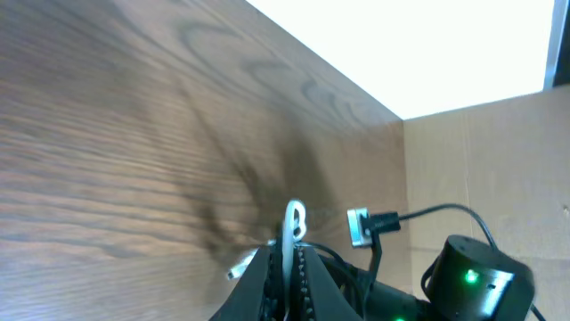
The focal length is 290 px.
Question: Estimate the true distance between the surface at 87,78 and the surface at 141,146.
[1] 0.033 meters [2] 0.022 meters [3] 0.074 meters [4] 0.049 meters
Answer: [3]

Question: Estimate the true distance between the surface at 367,101 and the surface at 359,171.
[1] 0.054 meters [2] 0.028 meters [3] 0.198 meters [4] 0.103 meters
Answer: [3]

Question: Estimate the true distance between the surface at 325,37 and the surface at 174,23.
[1] 0.422 meters [2] 0.284 meters
Answer: [2]

Question: Which is at a greater distance from the camera, the surface at 359,171 or the surface at 141,146?
[1] the surface at 359,171 [2] the surface at 141,146
Answer: [1]

Question: Which one is farther, camera-wise: the surface at 174,23 or the surface at 325,37?
[1] the surface at 325,37 [2] the surface at 174,23
Answer: [1]

Question: I need to know: is the surface at 367,101 over 0.3 meters from the camera?
[1] No [2] Yes
Answer: [2]

Question: How much distance separates the camera from the surface at 44,26?
[1] 0.528 meters [2] 0.795 meters [3] 0.350 meters [4] 0.232 meters
Answer: [4]

